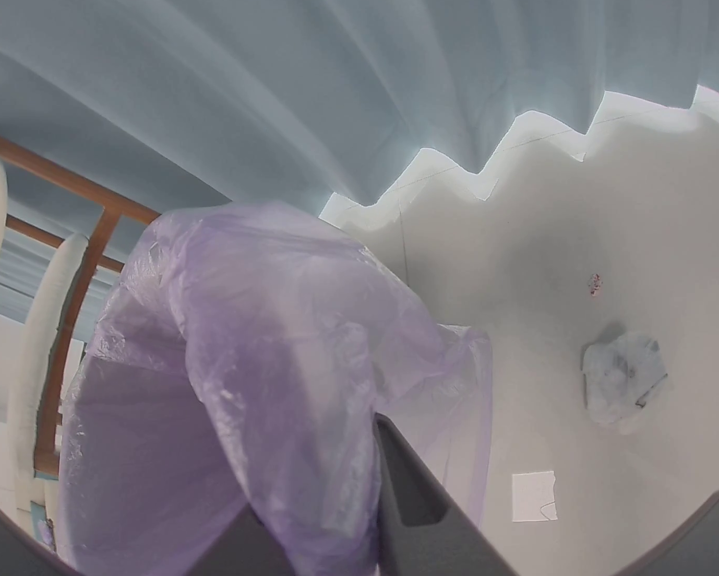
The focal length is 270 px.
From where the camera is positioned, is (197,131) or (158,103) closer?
(158,103)

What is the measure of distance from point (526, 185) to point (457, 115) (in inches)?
6.70

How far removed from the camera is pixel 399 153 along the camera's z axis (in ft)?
1.530

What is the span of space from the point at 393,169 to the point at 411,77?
180 millimetres

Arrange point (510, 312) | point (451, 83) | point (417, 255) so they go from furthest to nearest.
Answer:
point (417, 255) → point (510, 312) → point (451, 83)

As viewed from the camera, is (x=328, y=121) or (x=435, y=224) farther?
(x=435, y=224)

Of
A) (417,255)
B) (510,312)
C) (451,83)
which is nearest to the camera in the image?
(451,83)

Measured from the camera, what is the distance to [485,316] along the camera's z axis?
0.370 meters

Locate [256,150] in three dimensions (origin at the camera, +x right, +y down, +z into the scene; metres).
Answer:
(-0.183, -0.246, 0.431)

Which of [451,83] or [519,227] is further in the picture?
[519,227]

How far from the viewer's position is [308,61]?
290mm

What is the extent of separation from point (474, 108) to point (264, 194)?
1.289ft

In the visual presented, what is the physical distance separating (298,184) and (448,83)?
335 mm

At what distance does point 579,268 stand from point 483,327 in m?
0.162

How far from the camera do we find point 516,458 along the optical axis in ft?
0.907

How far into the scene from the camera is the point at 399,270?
0.482 metres

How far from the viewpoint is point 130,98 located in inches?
10.61

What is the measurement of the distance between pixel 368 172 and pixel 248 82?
247 millimetres

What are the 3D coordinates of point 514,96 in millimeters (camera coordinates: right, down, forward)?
(266, -324, 362)

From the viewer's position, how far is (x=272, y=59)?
0.268 meters

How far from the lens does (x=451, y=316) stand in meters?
0.398

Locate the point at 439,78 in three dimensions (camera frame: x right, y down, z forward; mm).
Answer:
(105, -269, 287)

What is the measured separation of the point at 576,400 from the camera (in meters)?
0.267
